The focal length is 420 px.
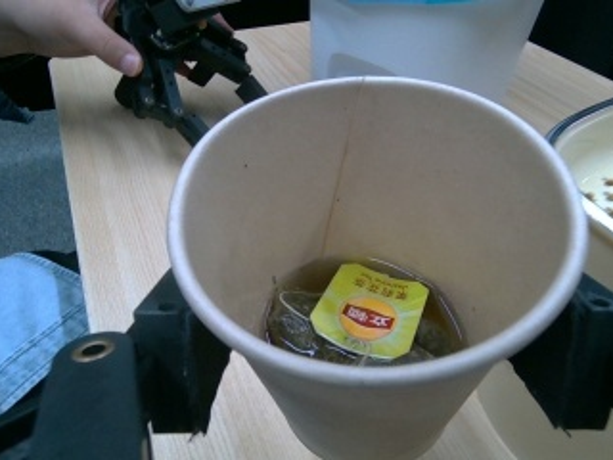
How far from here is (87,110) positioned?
406mm

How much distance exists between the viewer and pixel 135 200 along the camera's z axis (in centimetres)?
31.6

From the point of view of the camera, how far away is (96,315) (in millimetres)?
244

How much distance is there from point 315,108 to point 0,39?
1.072 feet

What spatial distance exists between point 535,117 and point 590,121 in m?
0.291

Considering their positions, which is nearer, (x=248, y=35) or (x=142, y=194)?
(x=142, y=194)

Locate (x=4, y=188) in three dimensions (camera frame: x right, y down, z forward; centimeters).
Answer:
(-92.8, -12.7, 131.7)

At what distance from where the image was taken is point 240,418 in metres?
0.203

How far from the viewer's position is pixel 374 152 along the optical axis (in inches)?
4.93

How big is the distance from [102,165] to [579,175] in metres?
0.333

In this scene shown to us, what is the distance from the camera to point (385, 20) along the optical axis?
11.33 inches

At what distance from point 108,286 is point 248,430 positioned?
126 millimetres

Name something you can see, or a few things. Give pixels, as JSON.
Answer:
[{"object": "used tea bag", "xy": [366, 313]}]

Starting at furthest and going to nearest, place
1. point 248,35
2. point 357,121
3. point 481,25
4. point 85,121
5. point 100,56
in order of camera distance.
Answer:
point 248,35, point 85,121, point 100,56, point 481,25, point 357,121

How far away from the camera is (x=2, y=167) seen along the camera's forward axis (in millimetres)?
1389

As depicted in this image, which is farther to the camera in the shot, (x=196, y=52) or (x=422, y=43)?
(x=196, y=52)

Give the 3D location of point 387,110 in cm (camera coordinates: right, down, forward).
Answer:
(2.2, -3.3, 11.3)

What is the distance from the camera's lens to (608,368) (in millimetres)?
72
